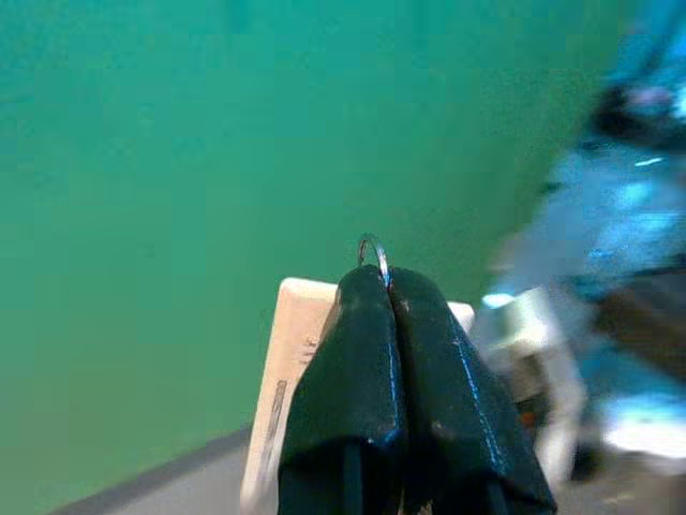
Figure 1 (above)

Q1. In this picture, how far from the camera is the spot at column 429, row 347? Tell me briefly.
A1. Around 2.6 in.

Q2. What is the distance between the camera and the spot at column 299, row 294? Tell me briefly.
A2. Around 4.7 in.

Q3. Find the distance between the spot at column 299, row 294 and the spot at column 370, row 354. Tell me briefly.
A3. Around 2.3 in, point to point.

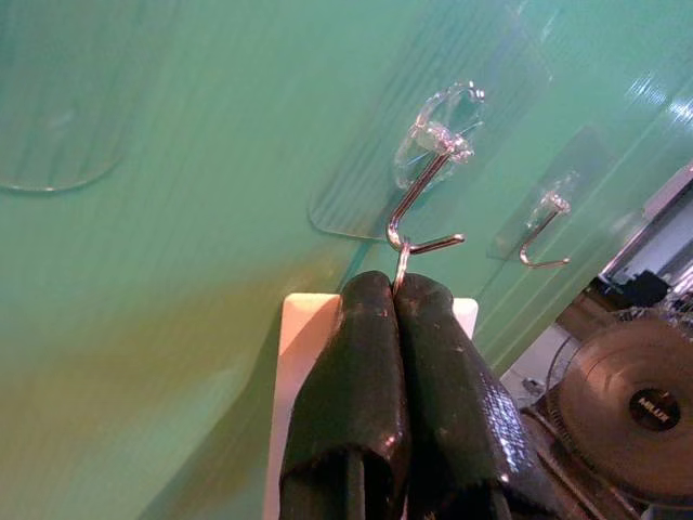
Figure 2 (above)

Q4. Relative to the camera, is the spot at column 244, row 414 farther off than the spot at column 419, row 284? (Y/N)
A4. Y

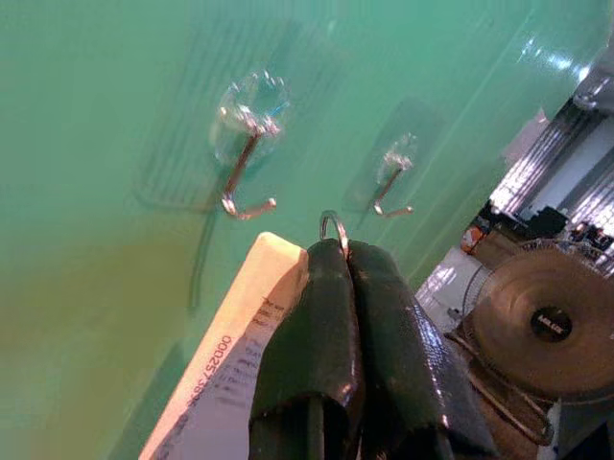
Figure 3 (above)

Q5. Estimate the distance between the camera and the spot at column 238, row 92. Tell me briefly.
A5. About 5.3 in from the camera.

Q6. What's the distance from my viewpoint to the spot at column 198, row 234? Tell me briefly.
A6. Roughly 6.3 in.

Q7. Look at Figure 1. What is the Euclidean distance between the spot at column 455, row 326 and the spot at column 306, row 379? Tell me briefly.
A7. That's roughly 1.0 in.

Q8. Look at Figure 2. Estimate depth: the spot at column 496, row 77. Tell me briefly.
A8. About 4.2 in from the camera.

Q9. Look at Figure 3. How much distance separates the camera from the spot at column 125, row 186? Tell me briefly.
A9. Its depth is about 4.9 in.

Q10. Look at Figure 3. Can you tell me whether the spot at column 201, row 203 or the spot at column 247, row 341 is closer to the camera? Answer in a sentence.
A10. The spot at column 247, row 341 is closer to the camera.

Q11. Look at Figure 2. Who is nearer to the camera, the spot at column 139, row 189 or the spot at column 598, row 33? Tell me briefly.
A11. The spot at column 139, row 189, I think.

